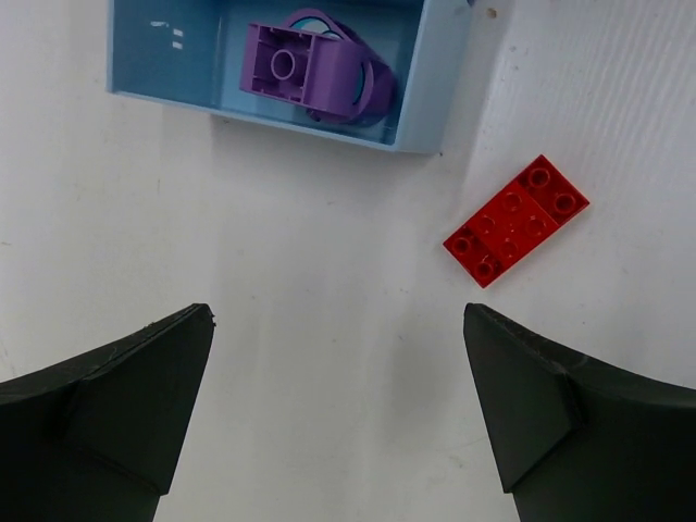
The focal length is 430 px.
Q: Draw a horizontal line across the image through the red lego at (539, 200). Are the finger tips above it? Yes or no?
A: No.
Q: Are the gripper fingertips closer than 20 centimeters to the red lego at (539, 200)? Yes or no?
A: Yes.
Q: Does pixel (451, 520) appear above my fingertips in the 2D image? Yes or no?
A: No.
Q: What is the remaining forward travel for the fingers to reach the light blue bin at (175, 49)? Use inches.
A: 6.8 inches.
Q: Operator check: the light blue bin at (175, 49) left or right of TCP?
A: Left.
